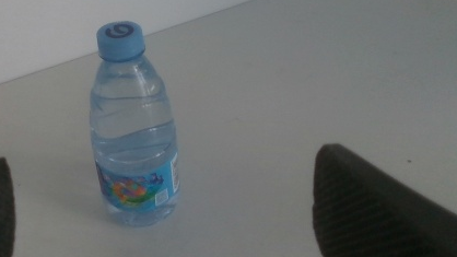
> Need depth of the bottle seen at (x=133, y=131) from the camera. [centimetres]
35.1 cm.
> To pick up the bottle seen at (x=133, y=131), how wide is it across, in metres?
0.062 m.
